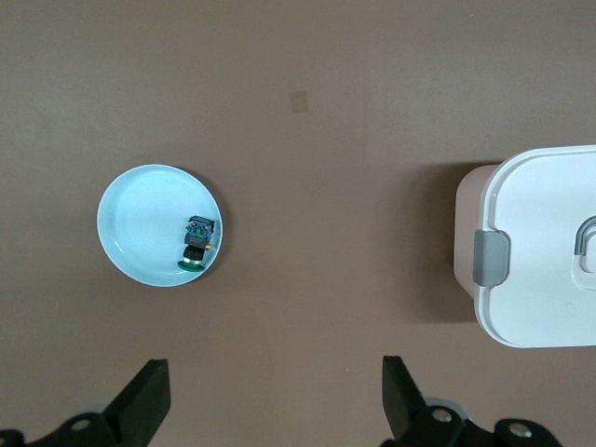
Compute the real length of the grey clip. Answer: 0.067 m
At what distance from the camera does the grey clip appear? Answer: 0.404 m
